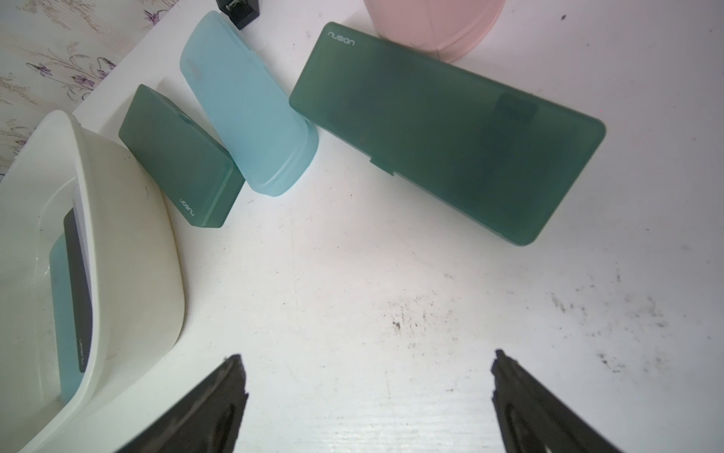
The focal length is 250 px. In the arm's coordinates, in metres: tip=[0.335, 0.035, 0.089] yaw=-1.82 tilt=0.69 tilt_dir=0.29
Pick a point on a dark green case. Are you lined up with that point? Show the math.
Dark green case: at (450, 137)
Going straight down, the gripper lands at: (412, 320)
Gap right in the image: about 0.029 m
Gap up in the image: about 0.104 m
Image right, in the arm's axes = (cos(yaw), sin(yaw)) = (cos(-1.82), sin(-1.82)) = (-0.247, -0.969)
Image up, in the arm's axes = (-sin(yaw), cos(yaw)) = (0.969, -0.247)
Move = gap right * image right + gap up * image up = 0.029 * (-0.247, -0.969) + 0.104 * (0.969, -0.247) = (0.094, -0.054) m
Goal = tip + move = (0.335, 0.035) + (0.094, -0.054) = (0.429, -0.019) m
Length of the move = sqrt(0.094^2 + (-0.054)^2) = 0.108 m
Lined up (within 0.02 m)? 0.108 >= 0.02, so no
